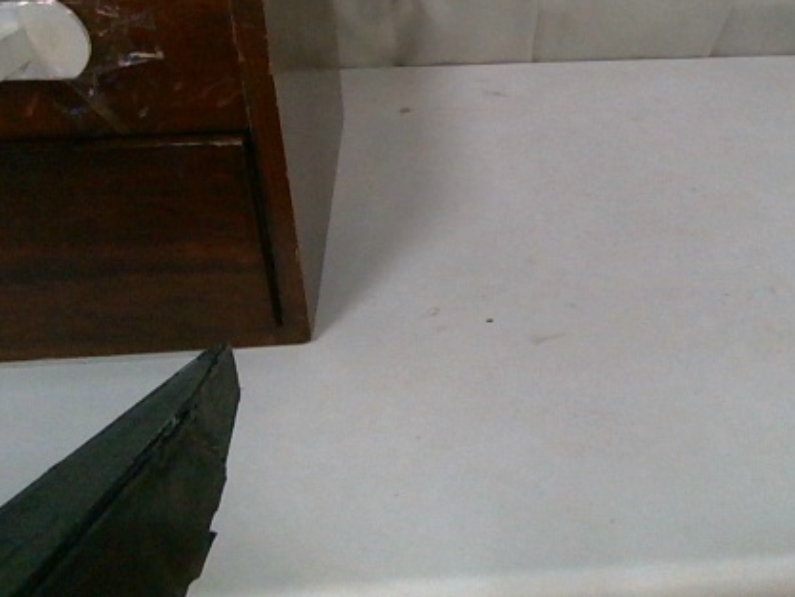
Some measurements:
Please find the distance between the drawer at (33, 248) and the gripper's fingertips. In mm, please. ~303mm
